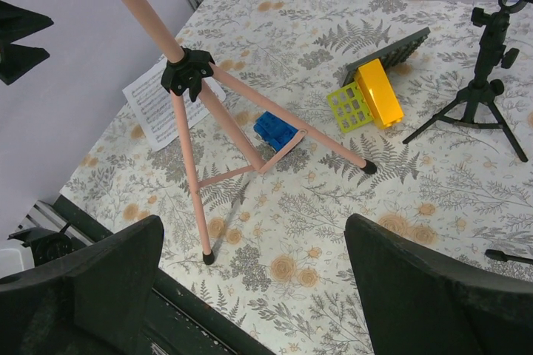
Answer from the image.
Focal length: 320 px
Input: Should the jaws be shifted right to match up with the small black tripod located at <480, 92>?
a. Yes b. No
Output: a
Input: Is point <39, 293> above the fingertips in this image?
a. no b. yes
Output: a
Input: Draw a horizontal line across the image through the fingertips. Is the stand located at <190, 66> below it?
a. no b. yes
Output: a
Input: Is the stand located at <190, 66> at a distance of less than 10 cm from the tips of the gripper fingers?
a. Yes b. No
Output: b
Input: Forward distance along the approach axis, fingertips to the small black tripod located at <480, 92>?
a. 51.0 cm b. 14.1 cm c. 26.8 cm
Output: c
